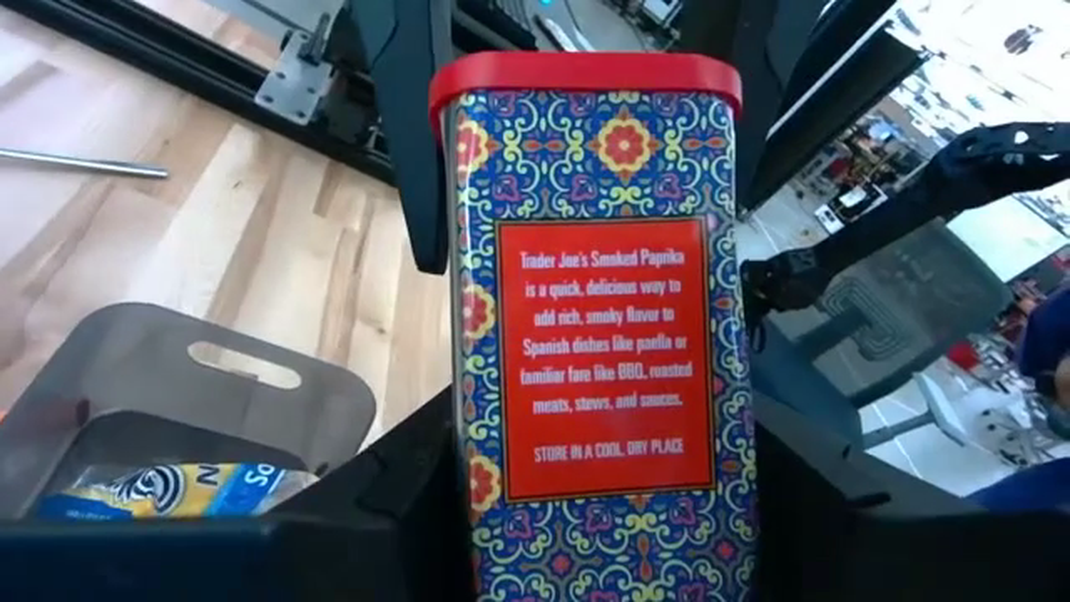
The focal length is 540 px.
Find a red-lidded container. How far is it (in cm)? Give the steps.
Pixel: (607, 427)
Endpoints: (456, 333), (741, 321)
Apparent size = √((741 − 456)² + (333 − 321)²) = 285 px
Real size ≈ 3.9 cm
Depth = focal length × real size / apparent size = 540 × 3.9 / 285 = 7.4 cm
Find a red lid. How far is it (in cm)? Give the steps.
Pixel: (574, 72)
Endpoints: (430, 92), (738, 75)
Apparent size = √((738 − 430)² + (92 − 75)²) = 308 px
Real size ≈ 4.4 cm
Depth = focal length × real size / apparent size = 540 × 4.4 / 308 = 7.7 cm
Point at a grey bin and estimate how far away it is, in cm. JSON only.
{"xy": [124, 403], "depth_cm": 29.5}
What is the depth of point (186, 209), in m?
0.410
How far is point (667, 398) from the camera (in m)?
0.073
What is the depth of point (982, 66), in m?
4.175
